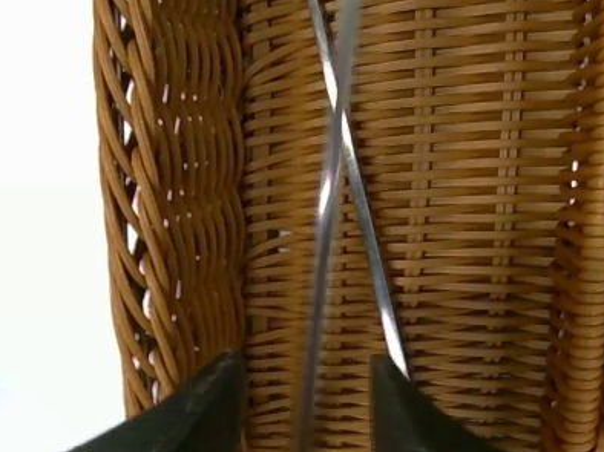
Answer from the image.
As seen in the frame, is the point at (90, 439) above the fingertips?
no
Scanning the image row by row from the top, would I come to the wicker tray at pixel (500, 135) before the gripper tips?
yes
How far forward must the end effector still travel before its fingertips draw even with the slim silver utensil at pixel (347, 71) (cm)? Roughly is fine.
10
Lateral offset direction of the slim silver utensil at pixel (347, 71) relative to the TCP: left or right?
right
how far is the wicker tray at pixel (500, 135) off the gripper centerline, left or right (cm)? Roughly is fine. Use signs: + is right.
+6
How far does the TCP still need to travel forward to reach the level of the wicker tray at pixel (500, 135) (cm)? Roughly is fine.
8
